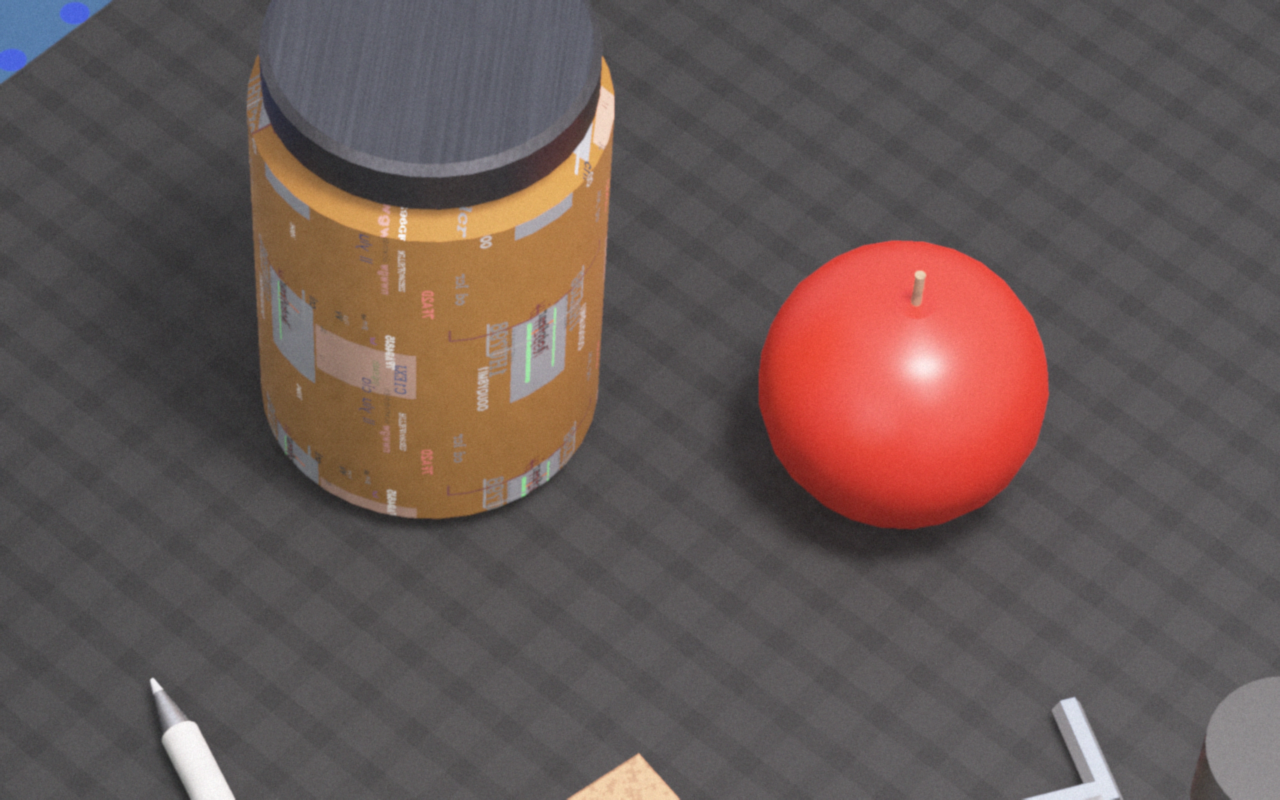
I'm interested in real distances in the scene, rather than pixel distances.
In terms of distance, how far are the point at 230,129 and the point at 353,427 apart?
133mm

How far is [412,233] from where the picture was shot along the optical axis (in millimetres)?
880

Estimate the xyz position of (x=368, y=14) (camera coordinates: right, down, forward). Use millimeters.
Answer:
(-60, -86, 893)

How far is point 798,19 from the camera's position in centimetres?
107.5

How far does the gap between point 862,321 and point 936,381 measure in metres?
0.023

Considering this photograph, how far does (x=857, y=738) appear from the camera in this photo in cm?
93.9

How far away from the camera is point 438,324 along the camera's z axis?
90.4 centimetres

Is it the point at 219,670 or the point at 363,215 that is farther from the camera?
the point at 219,670

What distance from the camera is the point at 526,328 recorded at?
0.916 metres

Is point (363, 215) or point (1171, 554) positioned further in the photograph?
point (1171, 554)

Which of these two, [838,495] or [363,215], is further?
[838,495]

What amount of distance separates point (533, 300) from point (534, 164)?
43mm

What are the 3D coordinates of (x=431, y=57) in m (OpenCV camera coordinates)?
(-0.046, -0.075, 0.886)

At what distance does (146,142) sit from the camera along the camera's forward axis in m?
1.039

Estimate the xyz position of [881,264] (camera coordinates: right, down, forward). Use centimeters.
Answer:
(5.7, -3.2, 94.6)

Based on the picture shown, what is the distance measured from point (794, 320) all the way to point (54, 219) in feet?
0.663

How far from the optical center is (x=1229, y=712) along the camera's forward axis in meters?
0.672

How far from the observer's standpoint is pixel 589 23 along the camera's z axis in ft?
2.933

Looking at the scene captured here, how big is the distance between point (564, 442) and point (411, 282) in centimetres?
9.0

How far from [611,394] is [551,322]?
78 millimetres

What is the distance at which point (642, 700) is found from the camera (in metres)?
0.943
